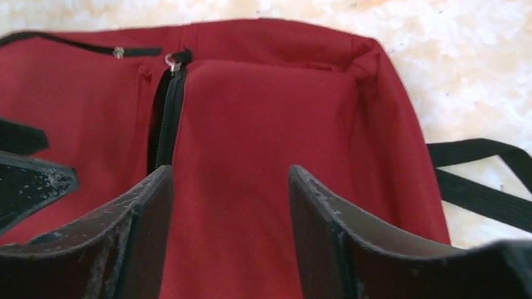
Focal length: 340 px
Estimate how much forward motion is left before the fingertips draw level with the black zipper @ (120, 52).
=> 165 millimetres
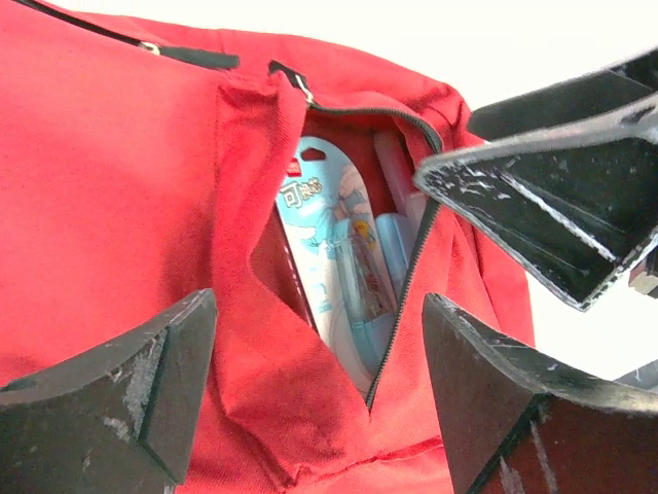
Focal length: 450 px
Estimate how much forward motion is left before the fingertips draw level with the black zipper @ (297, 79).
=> 138 millimetres
